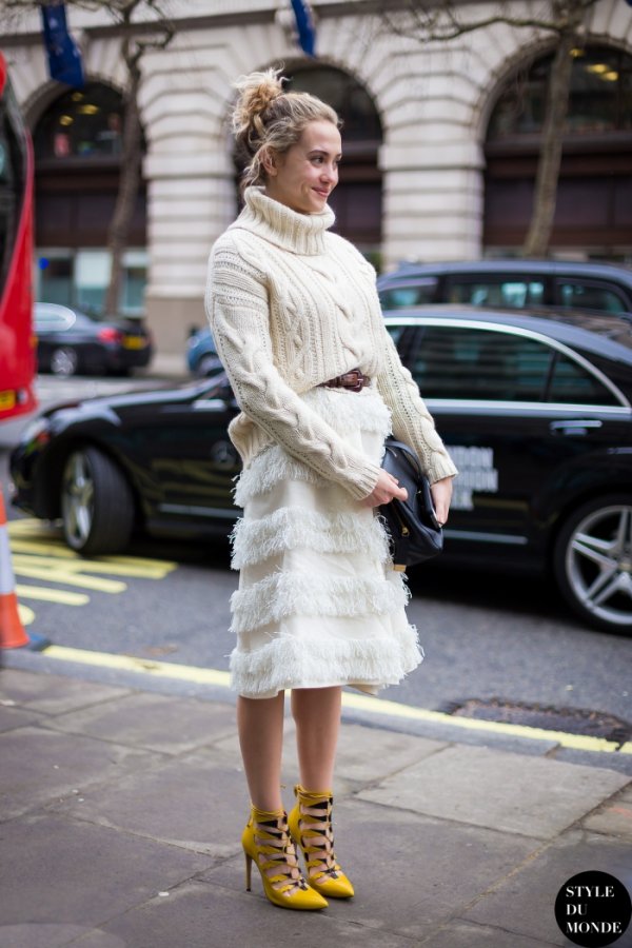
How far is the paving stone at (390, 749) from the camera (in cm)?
448.4
